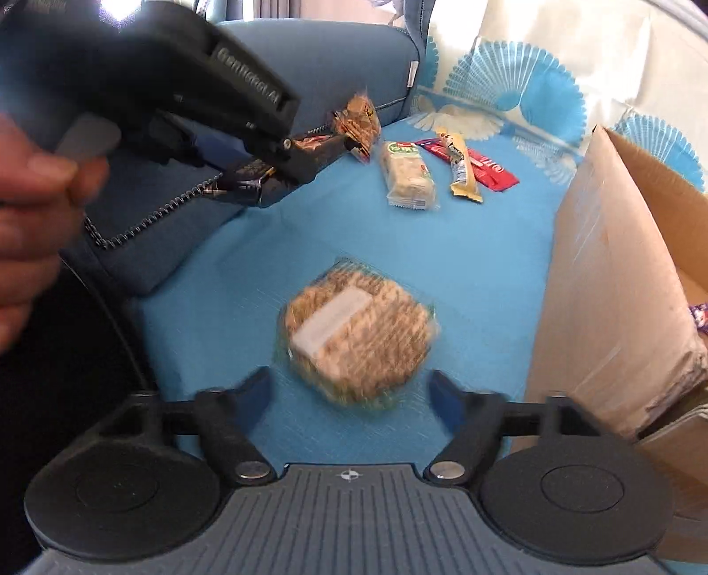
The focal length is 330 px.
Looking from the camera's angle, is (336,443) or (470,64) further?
(470,64)

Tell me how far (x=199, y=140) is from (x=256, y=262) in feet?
0.34

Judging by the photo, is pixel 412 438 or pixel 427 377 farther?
pixel 427 377

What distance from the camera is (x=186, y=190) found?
21.9cm

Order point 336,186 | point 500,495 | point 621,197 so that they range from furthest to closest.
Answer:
point 336,186, point 621,197, point 500,495

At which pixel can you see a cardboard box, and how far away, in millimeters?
(620, 274), 109 millimeters

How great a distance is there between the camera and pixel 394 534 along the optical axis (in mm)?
41

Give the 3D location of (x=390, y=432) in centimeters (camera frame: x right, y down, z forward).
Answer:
(2.2, 7.4, 16.8)

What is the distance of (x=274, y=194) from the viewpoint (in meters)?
0.18

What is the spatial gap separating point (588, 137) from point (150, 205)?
0.65m

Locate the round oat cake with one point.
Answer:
[354, 341]

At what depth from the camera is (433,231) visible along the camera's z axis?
290 millimetres

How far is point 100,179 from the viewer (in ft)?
0.31

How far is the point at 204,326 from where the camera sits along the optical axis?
0.662 ft

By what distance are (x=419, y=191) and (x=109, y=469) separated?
1.014ft

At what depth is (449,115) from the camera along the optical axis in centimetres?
52.4

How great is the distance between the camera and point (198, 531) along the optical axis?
3.8 cm

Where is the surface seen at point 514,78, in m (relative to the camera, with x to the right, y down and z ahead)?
(0.291, -0.391, 0.437)

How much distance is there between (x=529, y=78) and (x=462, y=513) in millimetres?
644
